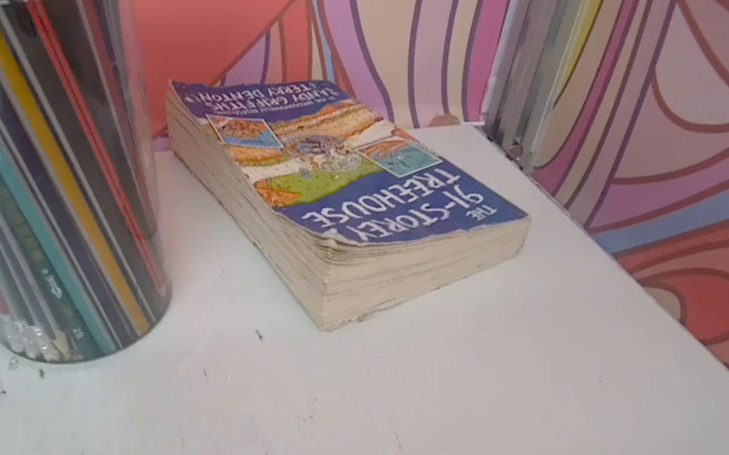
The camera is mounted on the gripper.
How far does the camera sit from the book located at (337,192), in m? That's 0.291 metres.
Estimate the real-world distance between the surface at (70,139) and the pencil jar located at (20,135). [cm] 1.6 centimetres or so.
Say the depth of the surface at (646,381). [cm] Depth: 25.3 centimetres.
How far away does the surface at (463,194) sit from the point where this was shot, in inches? The depth is 12.3 inches.
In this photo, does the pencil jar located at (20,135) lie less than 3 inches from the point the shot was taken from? No.
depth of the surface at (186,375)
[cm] About 22.0 centimetres from the camera.
